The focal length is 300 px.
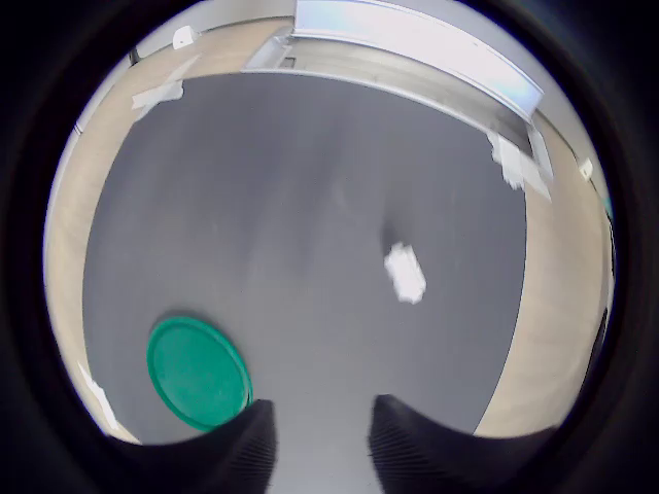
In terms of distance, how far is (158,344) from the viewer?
0.154 metres

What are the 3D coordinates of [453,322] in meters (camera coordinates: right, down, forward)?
(0.078, 0.044, 0.169)

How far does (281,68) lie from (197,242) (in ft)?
0.579

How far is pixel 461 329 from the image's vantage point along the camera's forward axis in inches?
6.64

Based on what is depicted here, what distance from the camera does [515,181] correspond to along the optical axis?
19.0 centimetres

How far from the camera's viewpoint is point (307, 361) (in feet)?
0.531

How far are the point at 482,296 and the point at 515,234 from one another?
62mm

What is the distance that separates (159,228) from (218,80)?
5.75 inches

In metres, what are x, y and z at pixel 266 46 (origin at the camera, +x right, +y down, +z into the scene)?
(-0.070, -0.222, 0.208)

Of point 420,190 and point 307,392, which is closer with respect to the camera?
point 307,392

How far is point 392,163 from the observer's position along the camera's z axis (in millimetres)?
184

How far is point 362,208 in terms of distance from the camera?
7.00 inches

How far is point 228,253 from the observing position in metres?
0.169

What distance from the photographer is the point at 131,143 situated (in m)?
0.180

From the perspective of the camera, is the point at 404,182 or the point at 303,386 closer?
the point at 303,386

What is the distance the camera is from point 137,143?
180mm

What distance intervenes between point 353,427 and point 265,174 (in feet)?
0.576

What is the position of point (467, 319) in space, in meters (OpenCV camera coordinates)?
(0.090, 0.043, 0.170)

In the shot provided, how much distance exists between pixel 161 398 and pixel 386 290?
187mm

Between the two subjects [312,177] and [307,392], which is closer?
[307,392]

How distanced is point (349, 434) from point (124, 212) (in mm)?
241
